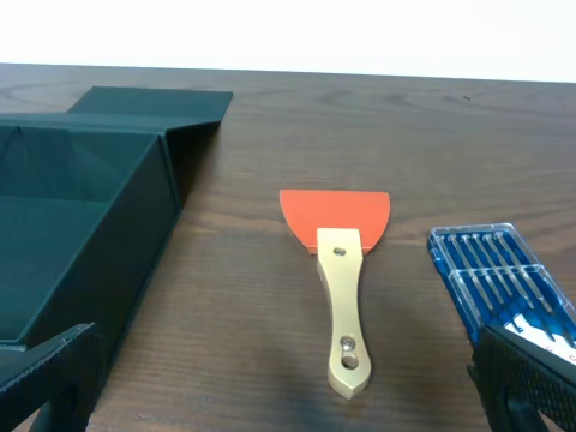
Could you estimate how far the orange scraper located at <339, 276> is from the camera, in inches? 11.0 inches
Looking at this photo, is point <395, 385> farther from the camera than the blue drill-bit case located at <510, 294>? nope
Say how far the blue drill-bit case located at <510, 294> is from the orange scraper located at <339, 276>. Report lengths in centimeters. 12.1 centimeters
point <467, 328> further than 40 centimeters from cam nope
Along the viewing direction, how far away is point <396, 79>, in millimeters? 559 millimeters
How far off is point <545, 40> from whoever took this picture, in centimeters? 51.9 centimeters
